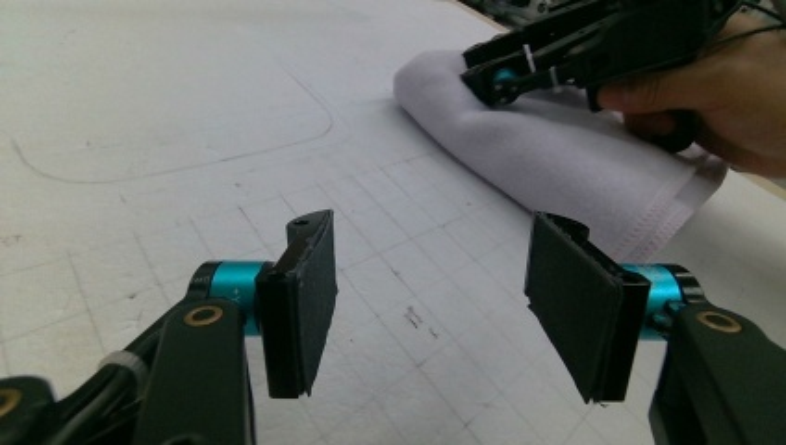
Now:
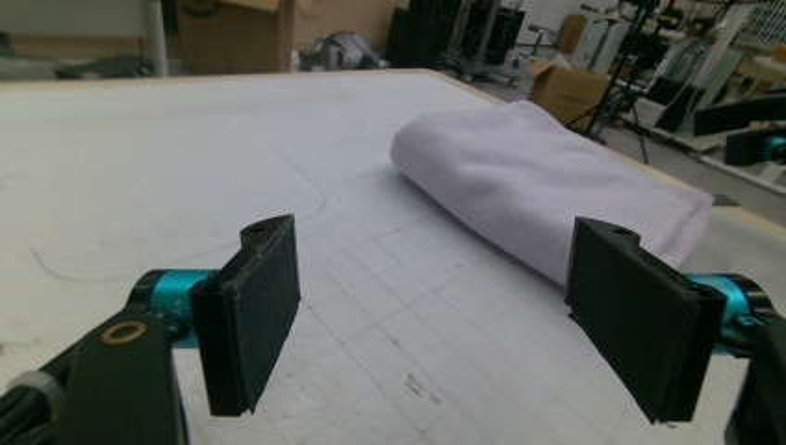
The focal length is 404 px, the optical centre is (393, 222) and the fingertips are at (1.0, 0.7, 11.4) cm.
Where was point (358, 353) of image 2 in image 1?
[357, 281]
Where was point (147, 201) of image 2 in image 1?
[140, 104]
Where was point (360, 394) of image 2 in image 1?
[357, 321]
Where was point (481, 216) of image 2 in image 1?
[483, 163]
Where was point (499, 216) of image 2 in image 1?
[502, 163]
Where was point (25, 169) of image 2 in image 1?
[3, 55]
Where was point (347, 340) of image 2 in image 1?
[347, 267]
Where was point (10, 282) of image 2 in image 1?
out of view
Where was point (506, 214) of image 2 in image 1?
[509, 162]
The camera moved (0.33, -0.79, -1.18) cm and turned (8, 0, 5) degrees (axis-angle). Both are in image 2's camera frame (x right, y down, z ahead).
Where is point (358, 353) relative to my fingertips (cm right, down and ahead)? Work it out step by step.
Same point in image 1: (357, 281)
Lens distortion: small
With the camera's turn undone = (357, 281) rotated by (-8, 0, -5) degrees = (364, 343)
Disparity in y = 343 - 353 = -10 px
Pixels from centre = 343 - 222 = 121 px
Depth = (focal length * move down - pixels from centre * move ahead) / disparity = (404 * (-0.79) - 121 * (-1.18)) / (-10) = (-319.16 - (-142.78)) / (-10) = -176.38 / (-10) = 17.6 cm
Right of the camera = (x - centre x) * depth / focal length = (358 - 393) * 17.6 / 404 = -1.5 cm
Down from the camera = (y - centre y) * depth / focal length = (353 - 222) * 17.6 / 404 = 5.7 cm
Offset = (right, down, depth) - fingertips = (-1.5, 5.7, 17.6) - (1.0, 0.7, 11.4) = (-2.5, 5.0, 6.2) cm
If I closed now, would that point be between the fingertips? no
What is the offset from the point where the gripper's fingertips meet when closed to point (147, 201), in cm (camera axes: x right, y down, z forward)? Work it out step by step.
Same point in image 1: (140, 104)
Lens distortion: small
With the camera's turn undone = (140, 104) rotated by (-8, 0, -5) degrees = (140, 185)
Disparity in y = 185 - 201 = -16 px
Pixels from centre = 185 - 222 = -37 px
Depth = (focal length * move down - pixels from centre * move ahead) / disparity = (404 * (-0.79) - (-37) * (-1.18)) / (-16) = (-319.16 - 43.66) / (-16) = -362.82 / (-16) = 22.7 cm
Right of the camera: about -14.0 cm
Down from the camera: about -1.2 cm
Offset = (right, down, depth) - fingertips = (-14.0, -1.2, 22.7) - (1.0, 0.7, 11.4) = (-15.0, -1.9, 11.3) cm
If I closed now, would that point be between the fingertips? no
